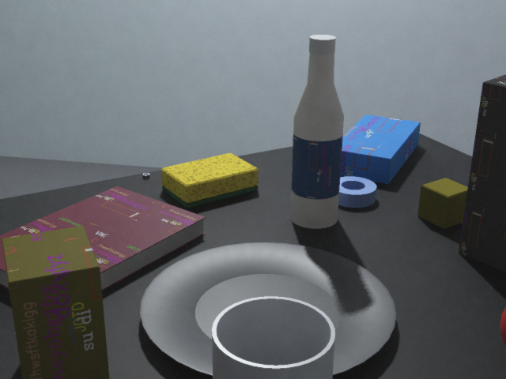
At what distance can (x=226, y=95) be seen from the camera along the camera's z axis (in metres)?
3.29

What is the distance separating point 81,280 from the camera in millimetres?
538

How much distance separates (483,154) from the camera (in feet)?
2.51

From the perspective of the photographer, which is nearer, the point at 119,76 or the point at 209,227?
the point at 209,227

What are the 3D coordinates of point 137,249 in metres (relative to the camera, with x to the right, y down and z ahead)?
(-0.127, 0.066, 0.780)

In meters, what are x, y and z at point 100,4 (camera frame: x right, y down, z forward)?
(-0.693, -0.840, 3.219)

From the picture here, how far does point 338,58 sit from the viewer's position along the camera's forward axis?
10.284ft

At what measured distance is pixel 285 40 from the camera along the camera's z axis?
10.315ft

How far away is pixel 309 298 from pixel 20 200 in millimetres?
441

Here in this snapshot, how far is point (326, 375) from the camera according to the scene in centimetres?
49.4

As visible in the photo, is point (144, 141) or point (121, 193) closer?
point (121, 193)

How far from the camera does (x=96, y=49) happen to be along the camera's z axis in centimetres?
330.7

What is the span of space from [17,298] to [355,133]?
67.7cm

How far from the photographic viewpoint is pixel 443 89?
311.2 centimetres

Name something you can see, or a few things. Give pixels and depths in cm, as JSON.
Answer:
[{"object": "box", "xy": [378, 148], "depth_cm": 103.4}]

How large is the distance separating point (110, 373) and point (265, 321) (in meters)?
0.16

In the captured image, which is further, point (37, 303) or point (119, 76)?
point (119, 76)

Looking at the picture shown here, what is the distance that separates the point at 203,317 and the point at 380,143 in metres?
0.47
